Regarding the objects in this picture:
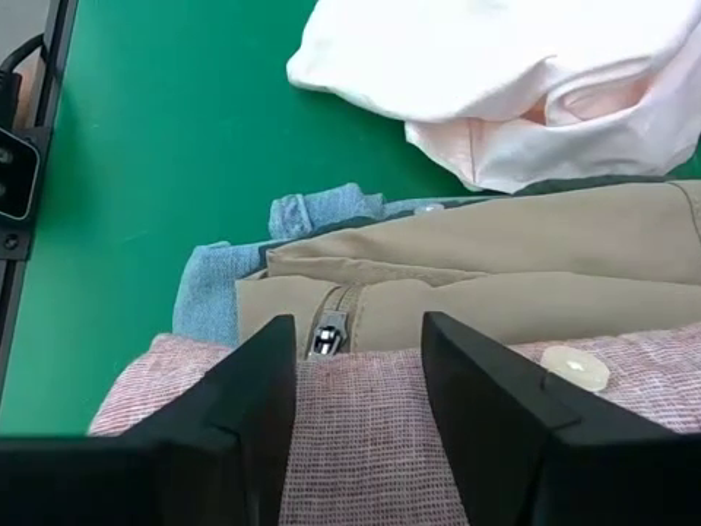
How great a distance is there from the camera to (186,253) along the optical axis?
0.247 metres

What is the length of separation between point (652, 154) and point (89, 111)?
11.35 inches

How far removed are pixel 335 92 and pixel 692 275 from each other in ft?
0.567

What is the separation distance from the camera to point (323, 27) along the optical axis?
253mm

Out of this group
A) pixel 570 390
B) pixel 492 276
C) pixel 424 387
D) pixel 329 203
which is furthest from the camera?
pixel 329 203

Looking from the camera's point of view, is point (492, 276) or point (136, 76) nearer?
point (492, 276)

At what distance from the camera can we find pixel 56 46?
11.05 inches

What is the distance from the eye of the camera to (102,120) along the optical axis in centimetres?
26.8

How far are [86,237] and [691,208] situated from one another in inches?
10.76

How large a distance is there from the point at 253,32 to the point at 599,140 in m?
0.195

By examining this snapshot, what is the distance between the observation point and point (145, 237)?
0.824 feet

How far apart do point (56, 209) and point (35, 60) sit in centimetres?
10.2

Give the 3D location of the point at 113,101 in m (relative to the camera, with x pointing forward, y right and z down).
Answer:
(0.270, -0.142, -0.097)

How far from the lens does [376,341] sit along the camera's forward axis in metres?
0.138

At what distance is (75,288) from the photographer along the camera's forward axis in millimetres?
248

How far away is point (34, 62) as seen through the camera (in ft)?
0.909

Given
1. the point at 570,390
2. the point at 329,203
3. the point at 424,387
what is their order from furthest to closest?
the point at 329,203
the point at 424,387
the point at 570,390

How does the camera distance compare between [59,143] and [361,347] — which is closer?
[361,347]

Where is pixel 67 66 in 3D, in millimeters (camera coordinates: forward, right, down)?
(277, -176, -122)

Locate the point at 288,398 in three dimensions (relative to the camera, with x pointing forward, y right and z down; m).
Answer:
(0.086, -0.012, 0.025)

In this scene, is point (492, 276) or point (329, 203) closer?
point (492, 276)

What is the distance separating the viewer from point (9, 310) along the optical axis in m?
0.247

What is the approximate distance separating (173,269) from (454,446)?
196 mm
